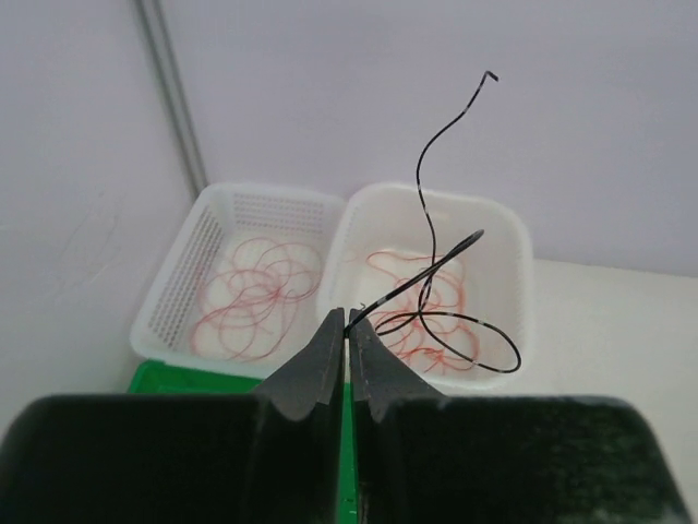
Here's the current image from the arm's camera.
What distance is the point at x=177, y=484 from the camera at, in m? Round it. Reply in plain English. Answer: The point at x=177, y=484 appears at a camera distance of 0.03 m.
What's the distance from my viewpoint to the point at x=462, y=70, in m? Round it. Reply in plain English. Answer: Seen from the camera, the point at x=462, y=70 lies at a depth of 0.56 m.
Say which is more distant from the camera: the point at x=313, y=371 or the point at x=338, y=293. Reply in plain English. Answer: From the camera's viewpoint, the farther of the point at x=313, y=371 and the point at x=338, y=293 is the point at x=338, y=293.
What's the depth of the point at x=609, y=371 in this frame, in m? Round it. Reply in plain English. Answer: The distance between the lens and the point at x=609, y=371 is 0.69 m.
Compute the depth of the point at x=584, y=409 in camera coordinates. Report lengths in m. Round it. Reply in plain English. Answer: The z-distance from the camera to the point at x=584, y=409 is 0.03 m.
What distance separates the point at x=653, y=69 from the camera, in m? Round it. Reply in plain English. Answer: Along the camera's viewing axis, the point at x=653, y=69 is 0.54 m out.
